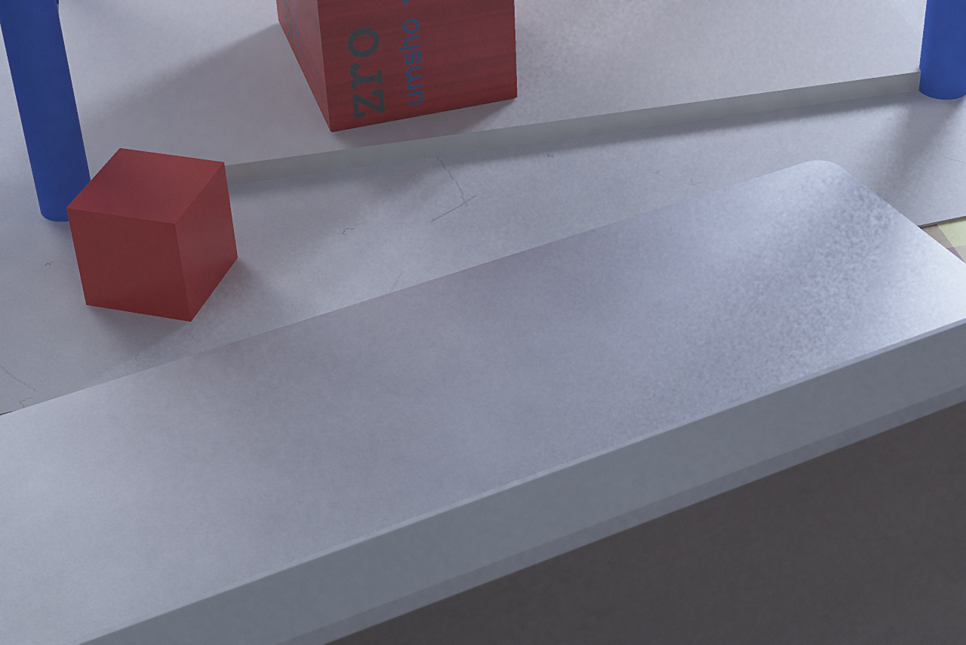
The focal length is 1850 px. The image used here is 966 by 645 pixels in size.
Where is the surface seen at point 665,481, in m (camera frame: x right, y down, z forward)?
(0.016, 0.014, 0.160)

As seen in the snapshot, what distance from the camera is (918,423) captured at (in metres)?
0.169

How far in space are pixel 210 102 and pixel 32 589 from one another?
9.58 inches

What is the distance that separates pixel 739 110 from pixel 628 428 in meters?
0.188

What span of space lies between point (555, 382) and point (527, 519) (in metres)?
0.345

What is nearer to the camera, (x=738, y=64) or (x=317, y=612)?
(x=317, y=612)

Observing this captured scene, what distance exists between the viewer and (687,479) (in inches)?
6.32

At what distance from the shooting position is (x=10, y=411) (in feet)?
1.706

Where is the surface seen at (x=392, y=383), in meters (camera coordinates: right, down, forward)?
(-0.025, 0.017, 0.504)

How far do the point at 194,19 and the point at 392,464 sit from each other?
0.913 ft

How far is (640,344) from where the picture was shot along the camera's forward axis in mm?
514

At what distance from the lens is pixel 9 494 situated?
1.553 ft

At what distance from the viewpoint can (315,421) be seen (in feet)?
1.615

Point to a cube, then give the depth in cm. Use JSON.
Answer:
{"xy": [153, 233], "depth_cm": 53.5}

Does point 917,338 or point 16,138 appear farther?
point 16,138

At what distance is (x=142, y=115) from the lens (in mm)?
637

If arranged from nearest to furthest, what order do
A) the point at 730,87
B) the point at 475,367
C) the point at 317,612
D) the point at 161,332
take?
the point at 317,612 → the point at 475,367 → the point at 161,332 → the point at 730,87

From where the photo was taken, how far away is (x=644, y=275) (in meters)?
0.541
